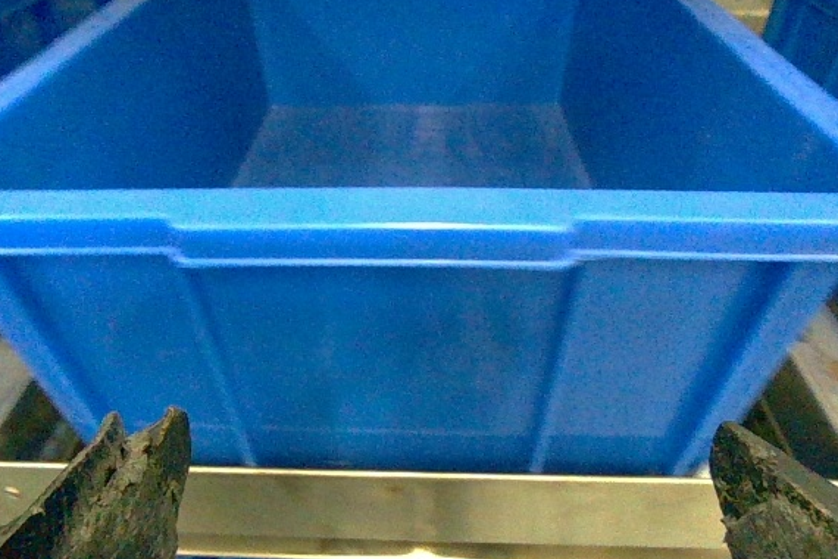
Along the gripper's pointing direction, how far is the fingertip plane from the metal rail seen at (365, 517)? In inches, please. No need to be exact.
Answer: 5
Along the gripper's pointing direction, how far is the fingertip plane from the blue bin seen at (616, 247)? In inches, please. No need to be exact.
Answer: 3
What left/right and up/down correction puts the metal rail seen at (365, 517) dead ahead of the jaws? In inches, please. No need to be exact. Positive means right and down.
Answer: -1, 6
Within 1.6 in, is the end effector aimed at the blue bin seen at (616, 247)? Yes or no?
Answer: No
